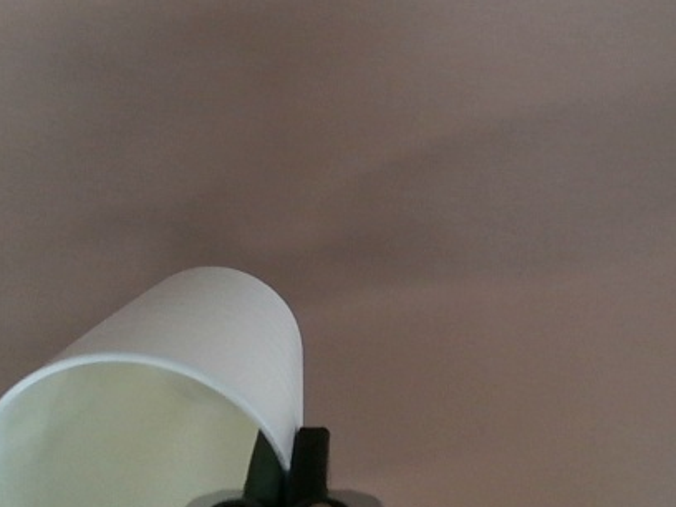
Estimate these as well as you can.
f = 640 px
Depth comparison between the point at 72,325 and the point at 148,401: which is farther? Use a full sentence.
Depth comparison of the point at 72,325 and the point at 148,401: the farther is the point at 72,325.
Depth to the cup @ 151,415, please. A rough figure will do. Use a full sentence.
The cup @ 151,415 has a depth from the camera of 21 cm.
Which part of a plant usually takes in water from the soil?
The roots
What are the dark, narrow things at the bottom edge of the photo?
They are the fingers of a gripper.
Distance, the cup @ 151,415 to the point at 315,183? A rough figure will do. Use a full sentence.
The segment joining the cup @ 151,415 and the point at 315,183 has a length of 11 cm.
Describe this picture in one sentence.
A black gripper holds the edge of a white cup-like container in front of a plain, blurry brownish surface.
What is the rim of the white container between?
The black gripper fingers
